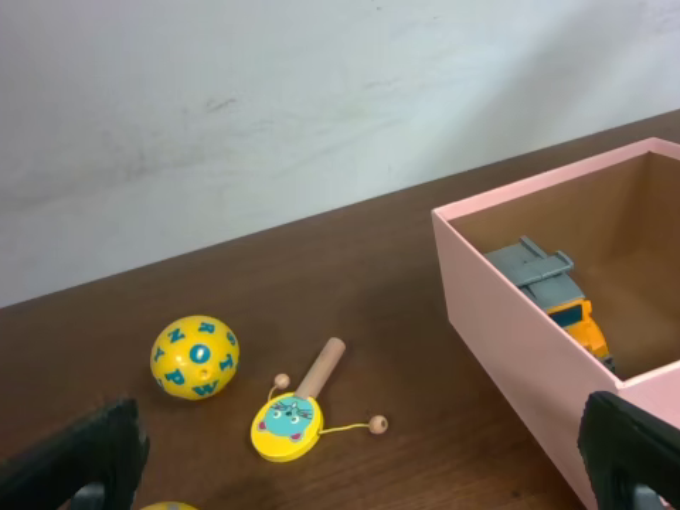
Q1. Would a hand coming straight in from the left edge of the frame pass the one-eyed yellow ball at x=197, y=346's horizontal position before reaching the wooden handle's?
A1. yes

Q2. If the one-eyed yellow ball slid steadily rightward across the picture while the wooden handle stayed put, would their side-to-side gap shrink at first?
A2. yes

